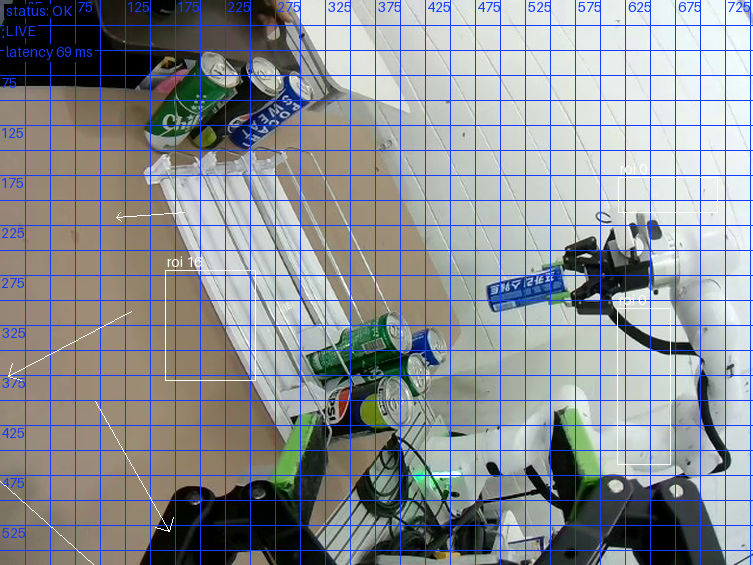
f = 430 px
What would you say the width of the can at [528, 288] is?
Around 4.9 cm.

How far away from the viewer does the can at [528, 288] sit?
Around 65.2 cm.

